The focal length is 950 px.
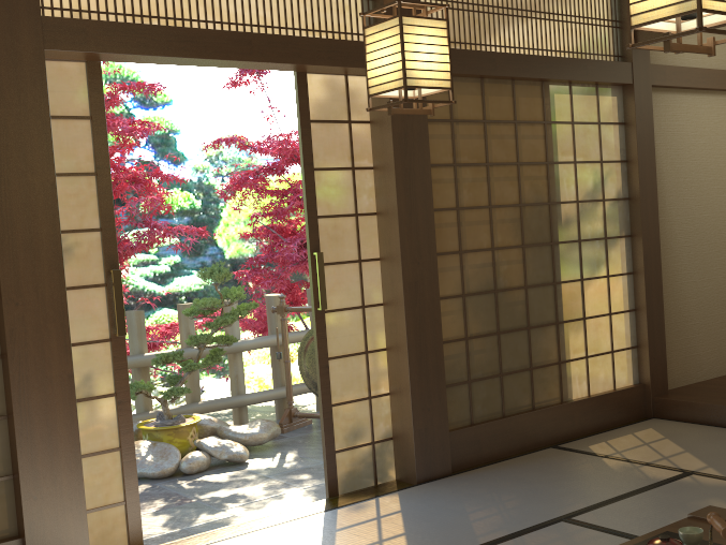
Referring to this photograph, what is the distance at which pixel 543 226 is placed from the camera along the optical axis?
19.2 ft

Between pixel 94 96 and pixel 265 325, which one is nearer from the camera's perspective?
pixel 94 96

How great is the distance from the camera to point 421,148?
516 centimetres

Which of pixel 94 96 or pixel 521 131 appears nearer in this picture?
pixel 94 96

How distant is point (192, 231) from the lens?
7773 millimetres

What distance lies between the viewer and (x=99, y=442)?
4314 millimetres

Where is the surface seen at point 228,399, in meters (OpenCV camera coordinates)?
(-1.05, 1.00, 7.47)

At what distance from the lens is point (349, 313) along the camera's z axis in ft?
16.8

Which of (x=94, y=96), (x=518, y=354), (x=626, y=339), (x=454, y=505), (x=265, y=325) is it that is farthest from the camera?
(x=265, y=325)

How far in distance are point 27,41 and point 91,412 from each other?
1616 mm

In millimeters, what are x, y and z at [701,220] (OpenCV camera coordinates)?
(2443, -375, 6778)

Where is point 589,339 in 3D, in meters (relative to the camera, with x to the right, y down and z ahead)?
(1.46, 0.43, 6.09)

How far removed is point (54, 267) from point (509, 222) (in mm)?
2751

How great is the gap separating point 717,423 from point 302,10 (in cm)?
359

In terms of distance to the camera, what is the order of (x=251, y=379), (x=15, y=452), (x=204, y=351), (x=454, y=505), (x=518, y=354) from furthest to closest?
(x=251, y=379) → (x=204, y=351) → (x=518, y=354) → (x=454, y=505) → (x=15, y=452)

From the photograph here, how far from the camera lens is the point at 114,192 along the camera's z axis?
7834 mm

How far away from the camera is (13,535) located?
13.1 ft

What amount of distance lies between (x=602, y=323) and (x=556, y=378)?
0.55 metres

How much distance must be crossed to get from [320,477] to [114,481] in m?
1.75

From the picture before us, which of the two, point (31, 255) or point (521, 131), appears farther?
point (521, 131)

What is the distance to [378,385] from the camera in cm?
523

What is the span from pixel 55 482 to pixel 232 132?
306 inches

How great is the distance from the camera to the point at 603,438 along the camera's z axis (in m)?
5.82
